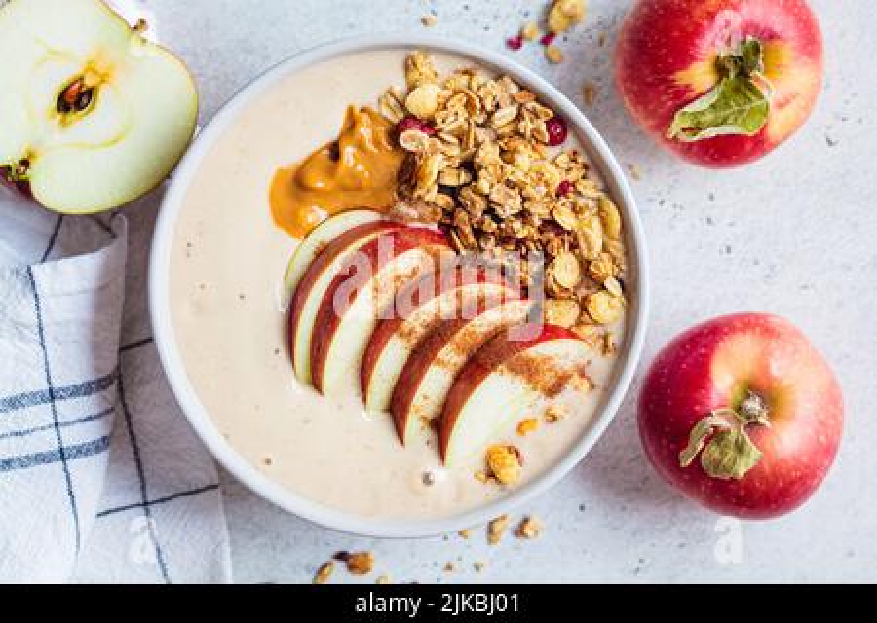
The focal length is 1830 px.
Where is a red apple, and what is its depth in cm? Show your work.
Position in the image: (741, 415)
Opposite edges: (669, 345), (815, 487)
Size in pixels = sqrt((815 - 669)^2 + (487 - 345)^2) = 204 px
Actual size ≈ 7.3 cm
Distance = focal length * actual size / size in pixels = 1830 * 7.3 / 204 = 65.5 cm
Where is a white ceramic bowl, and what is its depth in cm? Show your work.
Position in the image: (178, 363)
Opposite edges: (162, 363), (638, 215)
Size in pixels = sqrt((638 - 162)^2 + (363 - 215)^2) = 498 px
Actual size ≈ 17.1 cm
Distance = focal length * actual size / size in pixels = 1830 * 17.1 / 498 = 62.8 cm
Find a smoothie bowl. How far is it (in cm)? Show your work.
Position in the image: (400, 287)
Opposite edges: (388, 536), (412, 37)
Size in pixels = sqrt((412 - 388)^2 + (536 - 37)^2) = 500 px
Actual size ≈ 17.2 cm
Distance = focal length * actual size / size in pixels = 1830 * 17.2 / 500 = 63.0 cm
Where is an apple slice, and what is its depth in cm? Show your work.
Position in the image: (320, 285)
Opposite edges: (293, 366), (367, 222)
Size in pixels = sqrt((367 - 293)^2 + (366 - 222)^2) = 162 px
Actual size ≈ 5.5 cm
Distance = focal length * actual size / size in pixels = 1830 * 5.5 / 162 = 62.1 cm
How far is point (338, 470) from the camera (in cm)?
63.5
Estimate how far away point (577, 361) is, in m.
0.64
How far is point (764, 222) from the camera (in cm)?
69.4
